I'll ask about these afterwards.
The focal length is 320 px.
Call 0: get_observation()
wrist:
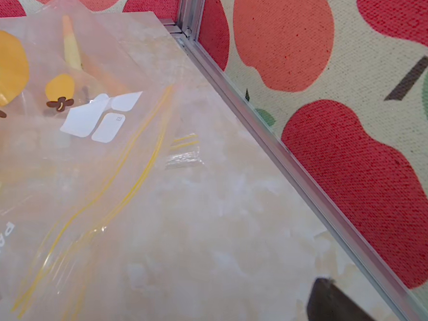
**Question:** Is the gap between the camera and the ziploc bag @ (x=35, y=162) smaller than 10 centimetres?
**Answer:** no

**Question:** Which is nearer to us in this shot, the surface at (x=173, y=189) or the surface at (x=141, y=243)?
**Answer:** surface at (x=141, y=243)

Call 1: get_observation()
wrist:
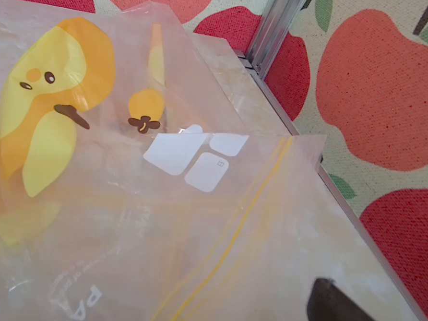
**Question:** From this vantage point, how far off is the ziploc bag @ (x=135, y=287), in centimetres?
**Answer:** 19.2

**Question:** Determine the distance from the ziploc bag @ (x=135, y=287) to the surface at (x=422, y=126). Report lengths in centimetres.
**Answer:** 31.0

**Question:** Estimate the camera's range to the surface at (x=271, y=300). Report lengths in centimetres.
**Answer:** 22.9

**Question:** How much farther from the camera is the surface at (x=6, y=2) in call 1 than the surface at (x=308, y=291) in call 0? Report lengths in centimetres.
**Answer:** 8.6

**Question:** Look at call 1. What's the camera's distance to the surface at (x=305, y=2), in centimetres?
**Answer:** 49.3

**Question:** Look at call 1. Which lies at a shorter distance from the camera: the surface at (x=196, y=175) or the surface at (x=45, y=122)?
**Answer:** surface at (x=45, y=122)

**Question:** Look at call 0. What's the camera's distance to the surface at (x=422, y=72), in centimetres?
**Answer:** 29.8

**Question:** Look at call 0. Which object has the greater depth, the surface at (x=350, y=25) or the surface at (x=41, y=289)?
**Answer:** surface at (x=350, y=25)

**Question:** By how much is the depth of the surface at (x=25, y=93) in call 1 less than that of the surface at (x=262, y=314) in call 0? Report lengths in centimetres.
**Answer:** 6.9

